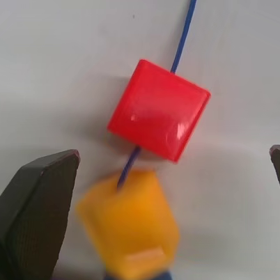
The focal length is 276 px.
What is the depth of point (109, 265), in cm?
10.4
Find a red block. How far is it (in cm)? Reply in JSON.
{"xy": [159, 109], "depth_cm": 9.5}
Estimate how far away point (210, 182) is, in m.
0.12
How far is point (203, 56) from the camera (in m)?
0.12
